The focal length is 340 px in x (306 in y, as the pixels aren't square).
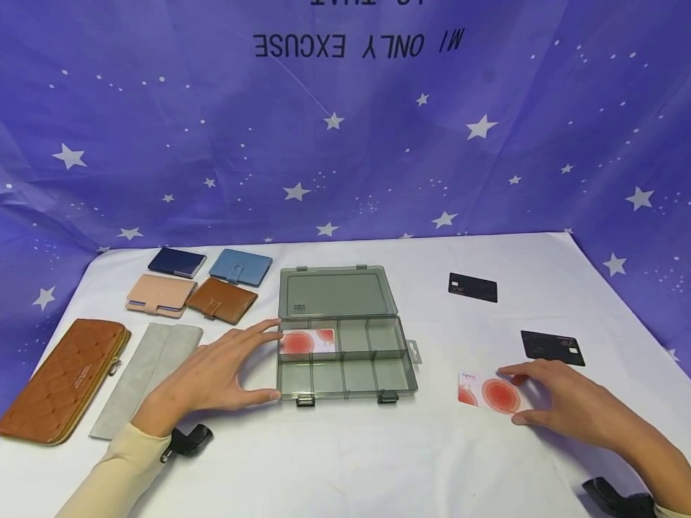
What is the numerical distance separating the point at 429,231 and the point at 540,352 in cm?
31.2

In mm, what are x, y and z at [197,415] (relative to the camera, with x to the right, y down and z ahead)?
(-205, 243, 450)

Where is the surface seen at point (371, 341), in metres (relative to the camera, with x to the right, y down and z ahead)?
(0.041, 0.149, 0.559)

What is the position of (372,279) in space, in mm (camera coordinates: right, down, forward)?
(50, 44, 645)

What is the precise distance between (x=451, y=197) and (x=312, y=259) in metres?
0.297

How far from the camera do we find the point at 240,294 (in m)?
0.587

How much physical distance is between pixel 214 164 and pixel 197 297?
25.5cm

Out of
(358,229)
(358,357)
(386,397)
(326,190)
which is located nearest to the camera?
(386,397)

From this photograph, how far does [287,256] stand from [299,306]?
0.457ft

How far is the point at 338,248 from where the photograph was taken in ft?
2.318

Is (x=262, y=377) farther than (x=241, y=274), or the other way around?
(x=241, y=274)

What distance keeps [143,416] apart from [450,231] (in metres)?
0.651

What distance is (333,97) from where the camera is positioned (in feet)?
1.534

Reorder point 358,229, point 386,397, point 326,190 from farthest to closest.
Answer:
1. point 358,229
2. point 326,190
3. point 386,397

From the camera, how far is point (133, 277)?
1.957 ft

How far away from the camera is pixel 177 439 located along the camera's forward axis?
40.3cm

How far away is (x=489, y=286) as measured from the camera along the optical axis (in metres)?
0.666

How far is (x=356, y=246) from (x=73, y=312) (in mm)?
544

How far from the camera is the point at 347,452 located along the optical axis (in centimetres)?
44.9

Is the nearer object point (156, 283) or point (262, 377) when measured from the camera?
point (262, 377)

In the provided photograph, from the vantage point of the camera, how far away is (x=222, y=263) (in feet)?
2.084

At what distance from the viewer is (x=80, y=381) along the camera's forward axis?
0.446 metres

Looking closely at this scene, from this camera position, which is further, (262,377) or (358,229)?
(358,229)
